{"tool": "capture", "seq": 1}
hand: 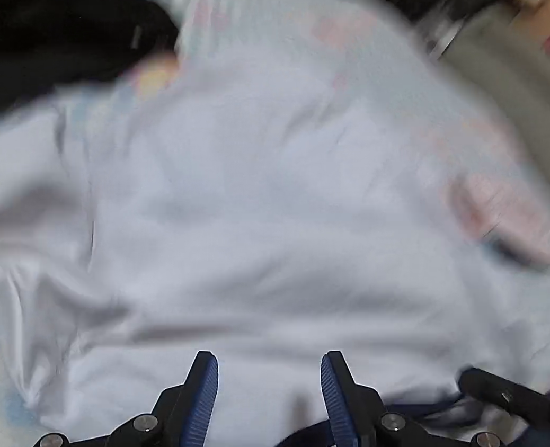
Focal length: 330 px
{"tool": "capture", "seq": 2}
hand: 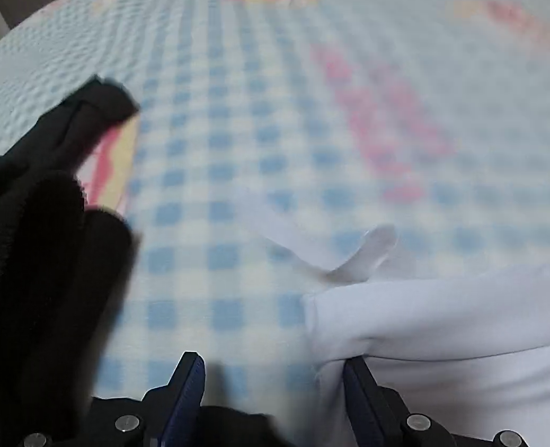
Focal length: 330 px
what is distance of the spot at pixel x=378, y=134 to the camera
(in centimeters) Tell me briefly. Roughly 18.9 cm from the viewpoint.
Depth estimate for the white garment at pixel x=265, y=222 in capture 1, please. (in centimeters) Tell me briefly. It's 20.2 cm away.
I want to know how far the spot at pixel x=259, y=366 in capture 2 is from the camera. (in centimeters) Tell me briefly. Its depth is about 12.0 cm.
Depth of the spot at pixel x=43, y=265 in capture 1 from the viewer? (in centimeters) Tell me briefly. It's about 11.1 cm away.
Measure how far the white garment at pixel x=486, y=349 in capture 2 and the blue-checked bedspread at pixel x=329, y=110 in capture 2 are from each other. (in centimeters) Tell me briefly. approx 16.7 cm
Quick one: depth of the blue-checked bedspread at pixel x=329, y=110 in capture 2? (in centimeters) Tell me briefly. Close to 20.6 cm.
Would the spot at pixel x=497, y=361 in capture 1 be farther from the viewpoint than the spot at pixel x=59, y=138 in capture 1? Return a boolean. true
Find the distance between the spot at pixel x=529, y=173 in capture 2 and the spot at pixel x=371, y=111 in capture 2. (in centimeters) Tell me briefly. Straight line: 11.3 cm.
